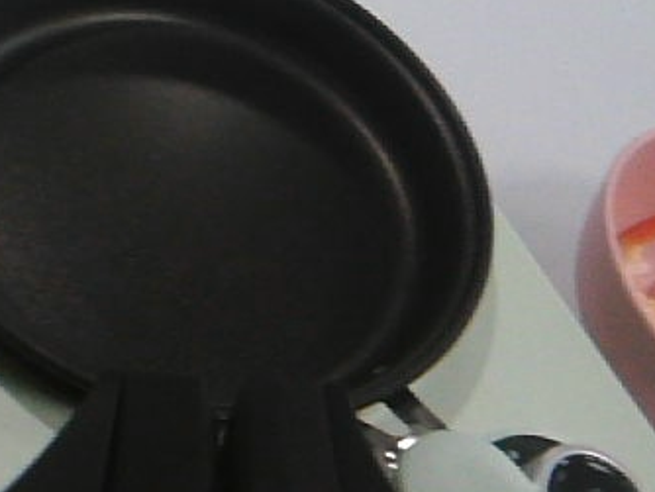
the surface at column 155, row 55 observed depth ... 29.2 centimeters
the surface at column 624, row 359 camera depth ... 31.0 centimeters
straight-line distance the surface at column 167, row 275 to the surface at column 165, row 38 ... 8.7 centimeters
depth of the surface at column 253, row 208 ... 27.4 centimeters
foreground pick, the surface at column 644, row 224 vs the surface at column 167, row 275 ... The surface at column 167, row 275
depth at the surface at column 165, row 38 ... 29.8 centimeters
